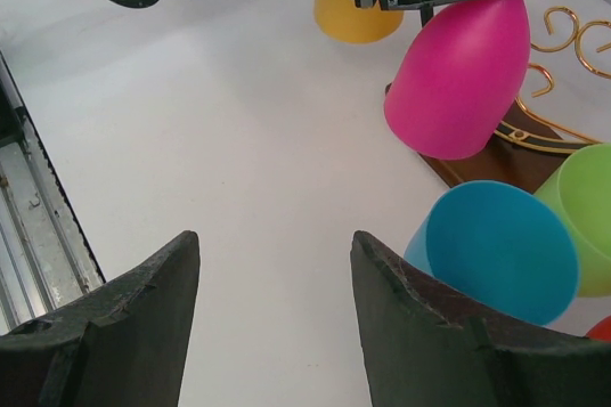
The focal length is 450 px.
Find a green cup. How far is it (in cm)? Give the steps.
Position in the image: (593, 190)
Edges: (588, 146), (588, 295)
Span in pixels = 295 - 146 = 149 px
Actual span: about 8.9 cm
Depth = focal length * actual span / span in pixels = 450 * 8.9 / 149 = 26.9 cm
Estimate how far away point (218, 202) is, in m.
0.424
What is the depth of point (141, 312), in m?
0.085
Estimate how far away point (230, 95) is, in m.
0.486
